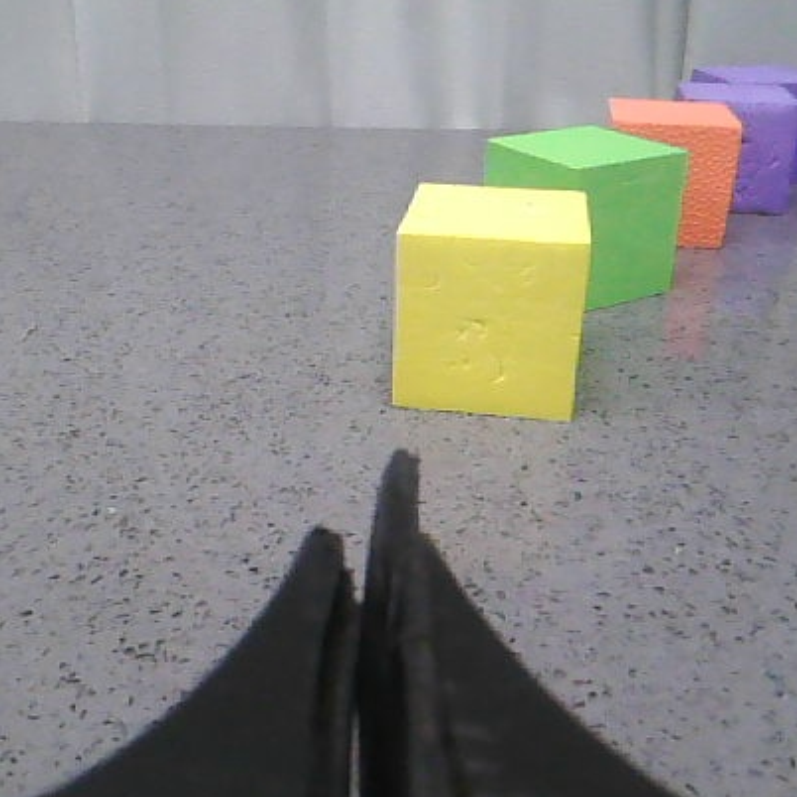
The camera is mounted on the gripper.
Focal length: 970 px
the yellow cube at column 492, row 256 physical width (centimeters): 5.8
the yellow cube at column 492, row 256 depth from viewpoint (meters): 0.301
